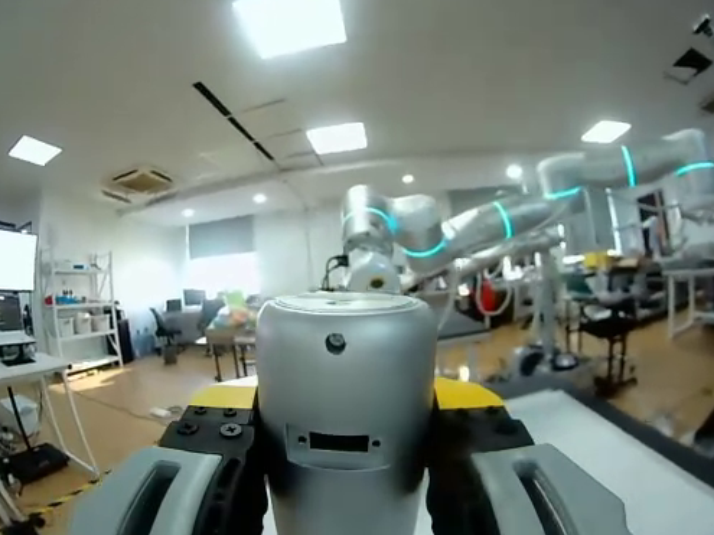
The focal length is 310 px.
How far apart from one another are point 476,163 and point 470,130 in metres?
0.953

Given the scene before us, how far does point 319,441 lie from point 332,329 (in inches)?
1.24

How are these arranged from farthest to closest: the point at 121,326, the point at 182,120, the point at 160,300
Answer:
1. the point at 160,300
2. the point at 121,326
3. the point at 182,120

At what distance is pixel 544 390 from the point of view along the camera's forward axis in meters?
0.595

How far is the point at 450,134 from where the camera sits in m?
3.261

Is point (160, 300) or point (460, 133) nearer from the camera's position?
point (460, 133)

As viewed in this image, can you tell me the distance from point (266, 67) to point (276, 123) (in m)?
0.861

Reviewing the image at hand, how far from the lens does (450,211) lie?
506.9 cm

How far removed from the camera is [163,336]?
4.493m

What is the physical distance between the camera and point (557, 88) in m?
2.126

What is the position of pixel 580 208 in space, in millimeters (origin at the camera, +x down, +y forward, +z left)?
(-135, 595, -551)

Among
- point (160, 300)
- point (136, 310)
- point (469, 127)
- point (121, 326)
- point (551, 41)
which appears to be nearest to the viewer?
point (551, 41)

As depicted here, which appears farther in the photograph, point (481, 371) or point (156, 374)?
point (156, 374)

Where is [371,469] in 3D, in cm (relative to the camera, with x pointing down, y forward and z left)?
(5.4, 6.9, -0.4)

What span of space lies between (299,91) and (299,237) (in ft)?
10.272

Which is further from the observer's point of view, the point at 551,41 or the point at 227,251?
the point at 227,251

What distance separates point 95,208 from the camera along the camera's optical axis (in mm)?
3483

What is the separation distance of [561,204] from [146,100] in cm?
274.4

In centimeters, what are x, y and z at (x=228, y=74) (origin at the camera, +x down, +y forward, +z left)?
(-141.0, 177.4, 94.6)

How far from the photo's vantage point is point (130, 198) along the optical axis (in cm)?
369.8

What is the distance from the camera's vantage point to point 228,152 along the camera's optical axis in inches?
120.74

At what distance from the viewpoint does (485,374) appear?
8.620ft

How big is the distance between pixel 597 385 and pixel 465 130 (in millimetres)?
2968
